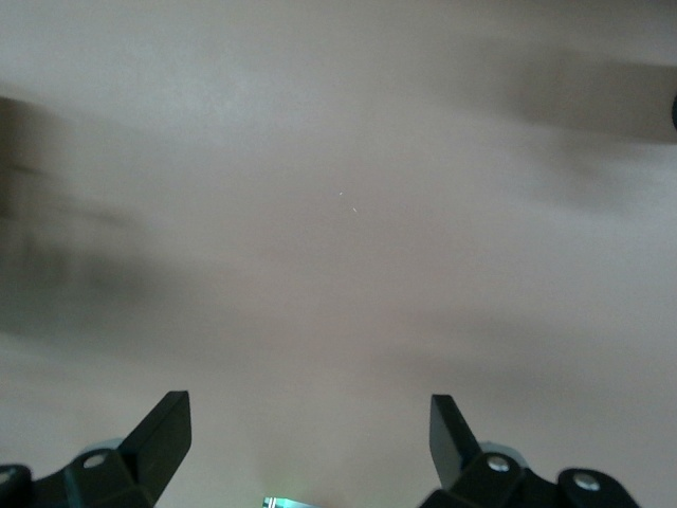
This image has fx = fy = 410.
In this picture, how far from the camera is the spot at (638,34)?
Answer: About 0.521 m
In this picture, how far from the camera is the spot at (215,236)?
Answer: About 0.600 m
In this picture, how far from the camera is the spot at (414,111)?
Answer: About 0.553 m
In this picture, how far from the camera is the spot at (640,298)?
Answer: About 0.581 m
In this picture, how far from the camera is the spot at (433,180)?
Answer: About 0.568 m
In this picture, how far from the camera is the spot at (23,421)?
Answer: About 0.675 m
